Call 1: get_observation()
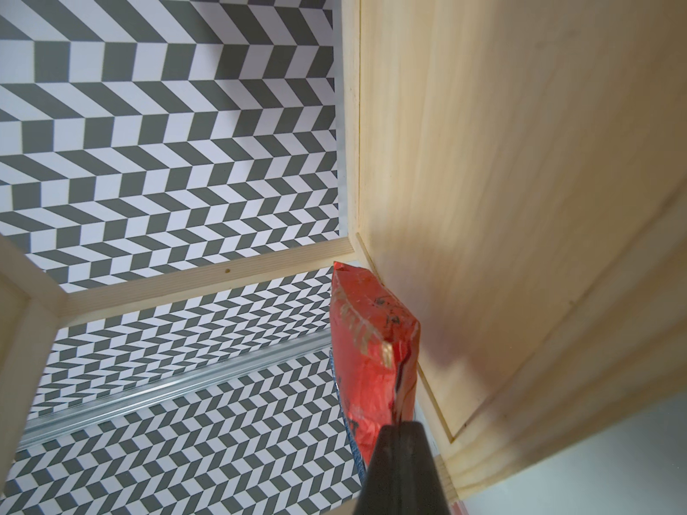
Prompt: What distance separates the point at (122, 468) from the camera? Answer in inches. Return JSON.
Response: {"answer_in": 22.0}

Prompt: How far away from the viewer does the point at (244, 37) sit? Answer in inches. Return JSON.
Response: {"answer_in": 10.1}

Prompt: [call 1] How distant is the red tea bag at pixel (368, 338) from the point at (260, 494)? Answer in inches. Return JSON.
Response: {"answer_in": 24.5}

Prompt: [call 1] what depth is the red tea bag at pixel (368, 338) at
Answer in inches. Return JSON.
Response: {"answer_in": 3.6}

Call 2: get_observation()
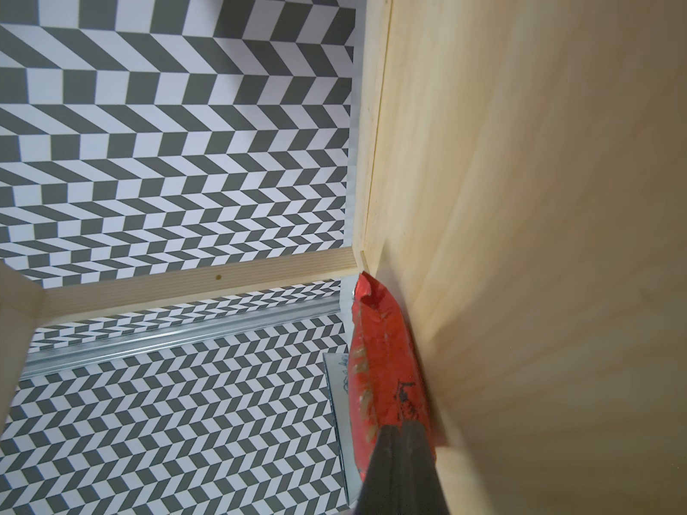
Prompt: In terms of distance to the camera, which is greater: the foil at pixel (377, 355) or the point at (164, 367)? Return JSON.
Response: {"answer": "point at (164, 367)"}

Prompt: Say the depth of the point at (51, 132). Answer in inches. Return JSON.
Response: {"answer_in": 11.2}

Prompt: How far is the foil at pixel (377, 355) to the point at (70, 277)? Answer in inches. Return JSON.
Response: {"answer_in": 20.6}

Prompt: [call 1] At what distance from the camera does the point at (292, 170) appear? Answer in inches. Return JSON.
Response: {"answer_in": 14.0}

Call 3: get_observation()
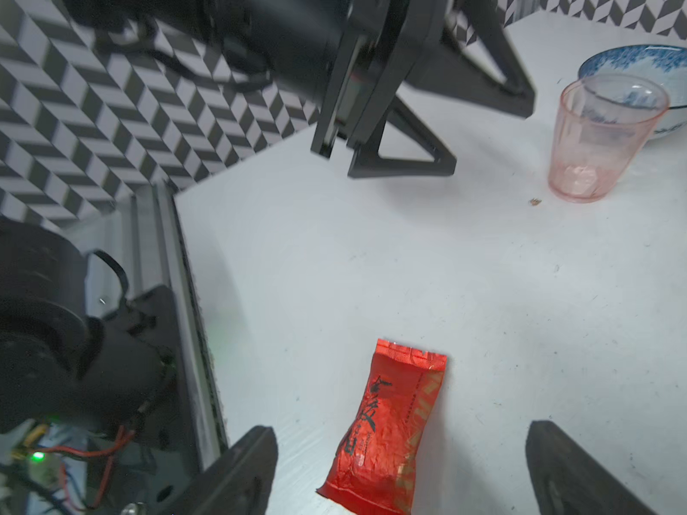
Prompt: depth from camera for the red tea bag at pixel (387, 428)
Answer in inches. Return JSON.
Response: {"answer_in": 6.6}

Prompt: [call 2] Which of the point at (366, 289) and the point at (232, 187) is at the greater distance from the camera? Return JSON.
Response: {"answer": "point at (232, 187)"}

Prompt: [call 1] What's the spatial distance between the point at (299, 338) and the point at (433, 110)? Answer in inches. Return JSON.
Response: {"answer_in": 25.4}

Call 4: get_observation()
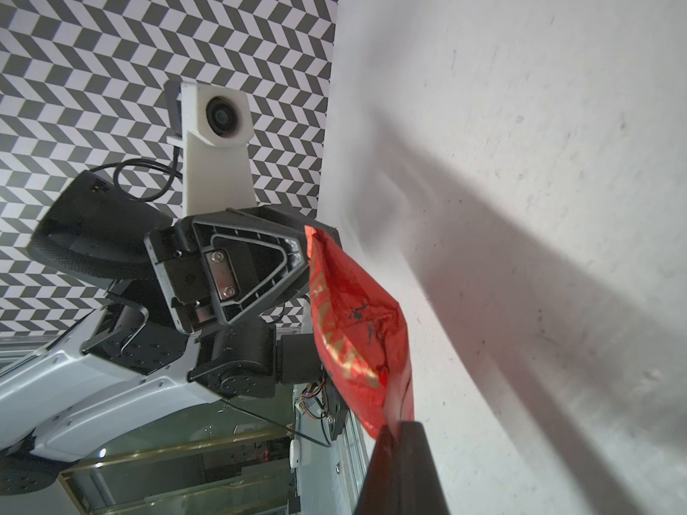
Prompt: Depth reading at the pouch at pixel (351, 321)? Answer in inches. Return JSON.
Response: {"answer_in": 3.8}

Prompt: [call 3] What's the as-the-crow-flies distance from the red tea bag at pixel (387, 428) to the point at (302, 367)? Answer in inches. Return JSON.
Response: {"answer_in": 3.4}

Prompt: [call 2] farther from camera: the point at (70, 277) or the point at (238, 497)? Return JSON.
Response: {"answer": "point at (238, 497)"}

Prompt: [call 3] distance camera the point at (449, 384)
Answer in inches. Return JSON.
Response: {"answer_in": 7.5}

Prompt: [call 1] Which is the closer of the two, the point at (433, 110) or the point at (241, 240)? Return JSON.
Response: {"answer": "point at (433, 110)"}

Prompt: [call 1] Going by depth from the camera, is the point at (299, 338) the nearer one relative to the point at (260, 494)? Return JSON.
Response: {"answer": false}

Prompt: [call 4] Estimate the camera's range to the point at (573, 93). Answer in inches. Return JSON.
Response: {"answer_in": 3.1}

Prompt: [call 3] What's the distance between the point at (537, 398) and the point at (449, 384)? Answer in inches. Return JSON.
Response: {"answer_in": 2.2}

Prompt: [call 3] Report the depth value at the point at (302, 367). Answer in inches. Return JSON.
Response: {"answer_in": 9.0}

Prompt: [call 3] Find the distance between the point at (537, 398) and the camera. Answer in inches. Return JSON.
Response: {"answer_in": 6.7}

